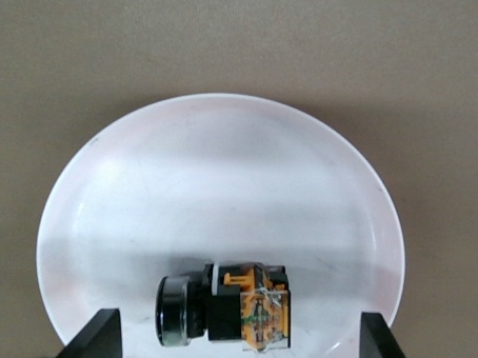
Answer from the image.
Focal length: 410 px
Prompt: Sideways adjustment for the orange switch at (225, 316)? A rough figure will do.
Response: From here, 1cm to the left.

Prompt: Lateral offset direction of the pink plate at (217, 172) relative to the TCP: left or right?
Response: The pink plate at (217, 172)? left.

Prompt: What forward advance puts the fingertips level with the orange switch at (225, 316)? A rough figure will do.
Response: The orange switch at (225, 316): 3cm.

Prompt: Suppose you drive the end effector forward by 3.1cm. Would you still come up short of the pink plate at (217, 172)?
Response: yes

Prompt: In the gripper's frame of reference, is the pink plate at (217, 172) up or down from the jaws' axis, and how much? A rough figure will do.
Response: The gripper should go 5cm up.

